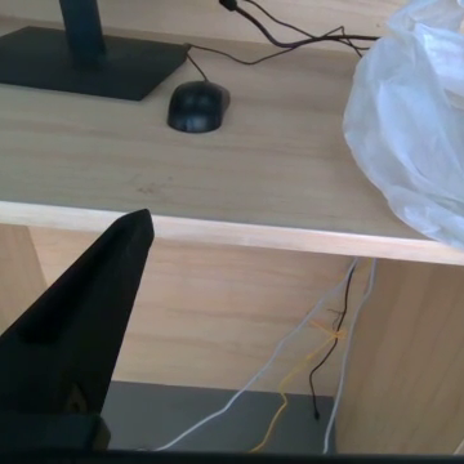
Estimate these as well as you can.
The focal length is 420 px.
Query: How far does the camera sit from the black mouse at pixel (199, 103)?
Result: Roughly 39.7 cm from the viewpoint.
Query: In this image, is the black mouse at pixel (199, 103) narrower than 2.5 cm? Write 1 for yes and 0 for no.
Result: 0
